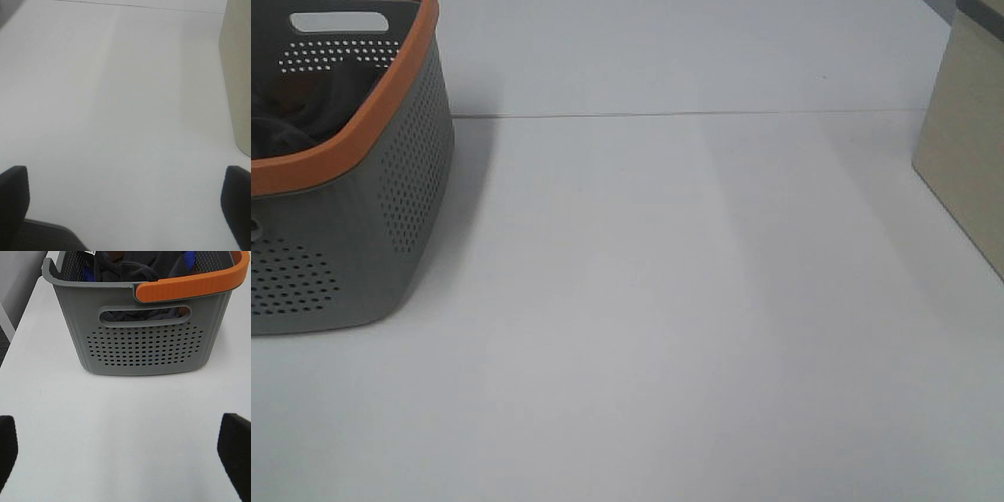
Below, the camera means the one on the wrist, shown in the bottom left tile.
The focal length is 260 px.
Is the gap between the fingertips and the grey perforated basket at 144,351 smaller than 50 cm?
yes

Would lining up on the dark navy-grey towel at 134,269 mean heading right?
yes

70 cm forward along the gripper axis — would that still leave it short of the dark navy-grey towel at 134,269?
no

